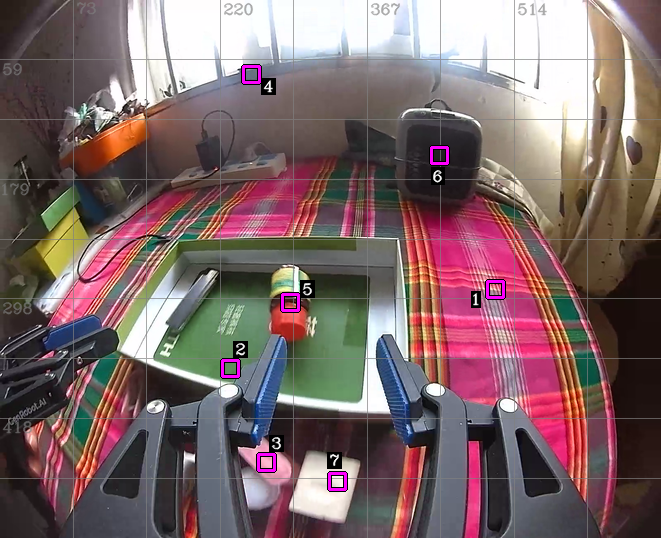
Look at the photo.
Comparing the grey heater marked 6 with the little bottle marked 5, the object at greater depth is the grey heater.
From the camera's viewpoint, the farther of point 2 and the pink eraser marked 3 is point 2.
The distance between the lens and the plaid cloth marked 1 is 215 mm.
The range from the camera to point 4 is 386 mm.
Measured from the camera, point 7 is 108 mm away.
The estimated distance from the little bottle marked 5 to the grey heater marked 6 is 259 mm.
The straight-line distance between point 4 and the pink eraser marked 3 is 606 mm.
